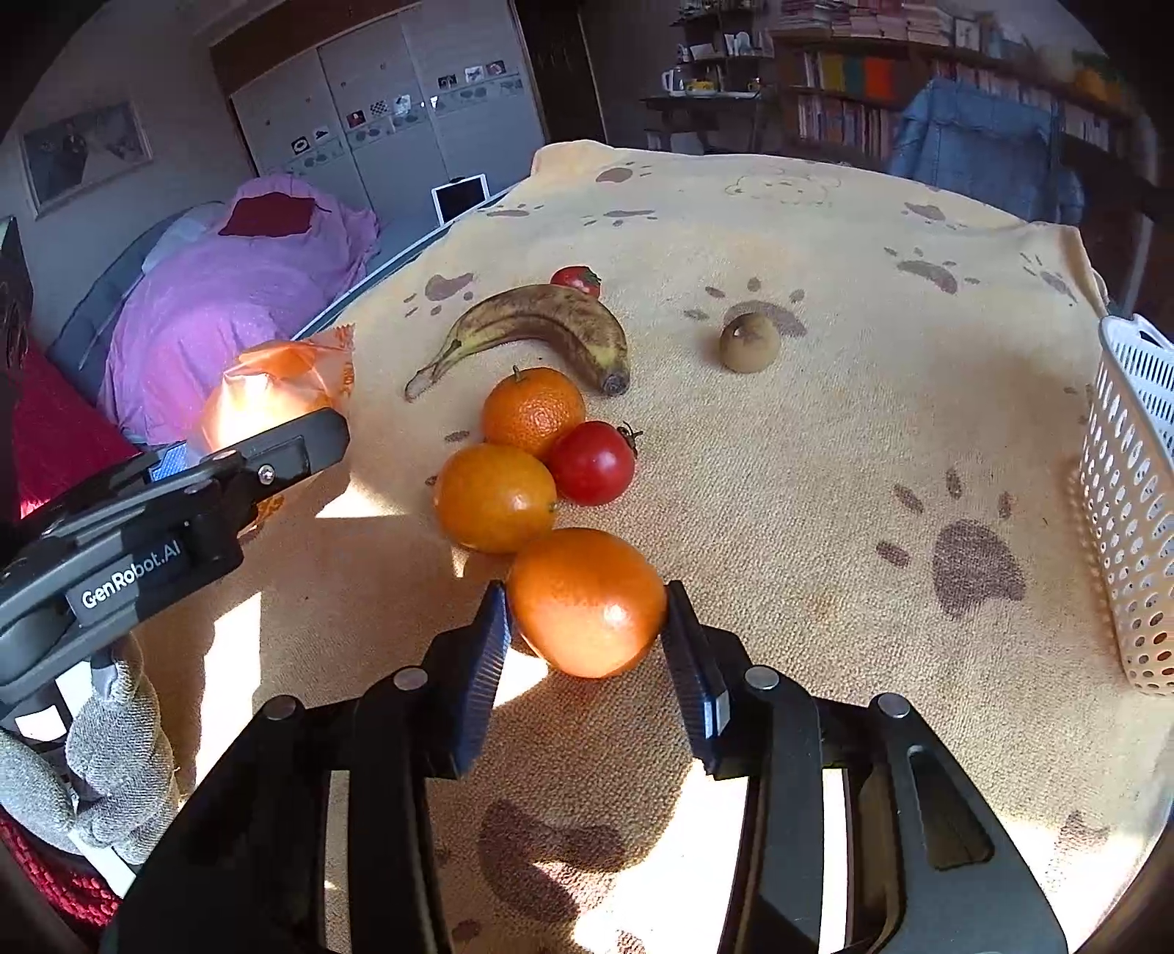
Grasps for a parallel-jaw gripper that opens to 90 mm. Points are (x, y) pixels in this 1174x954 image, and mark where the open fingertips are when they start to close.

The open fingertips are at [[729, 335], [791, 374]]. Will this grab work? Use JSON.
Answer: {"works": true}

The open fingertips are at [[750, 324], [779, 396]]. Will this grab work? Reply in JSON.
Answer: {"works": true}

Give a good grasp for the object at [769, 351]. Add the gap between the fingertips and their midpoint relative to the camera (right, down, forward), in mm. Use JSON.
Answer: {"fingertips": [[677, 356], [817, 357]], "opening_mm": 67, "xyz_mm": [77, -58, 191]}

